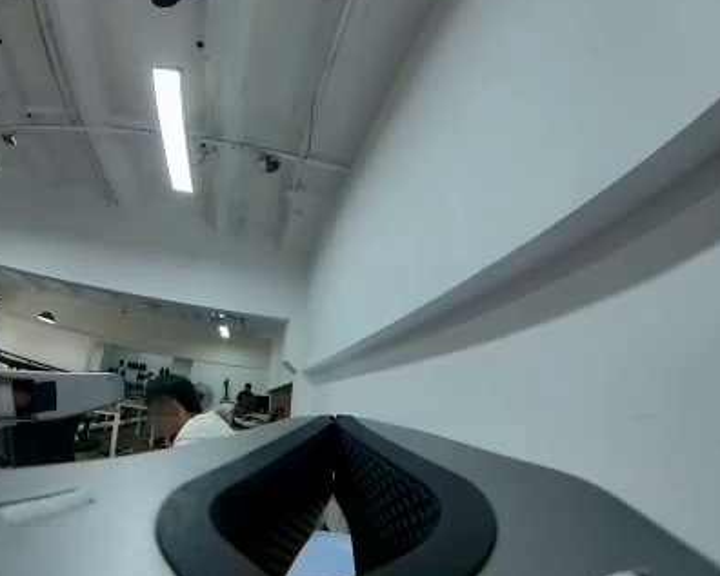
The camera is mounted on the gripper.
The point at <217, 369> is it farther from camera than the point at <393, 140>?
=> Yes
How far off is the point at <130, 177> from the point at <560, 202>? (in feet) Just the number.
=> 13.3
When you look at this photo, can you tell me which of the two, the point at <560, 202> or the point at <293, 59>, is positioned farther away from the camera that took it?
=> point at <293, 59>
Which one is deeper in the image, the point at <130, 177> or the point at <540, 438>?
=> point at <130, 177>
